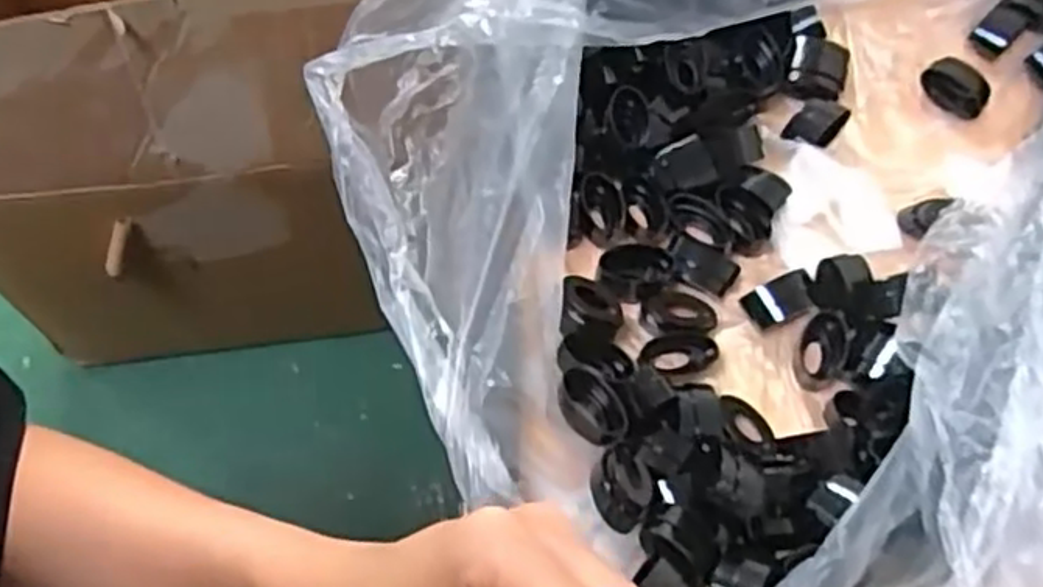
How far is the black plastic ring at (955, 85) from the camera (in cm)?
47.1
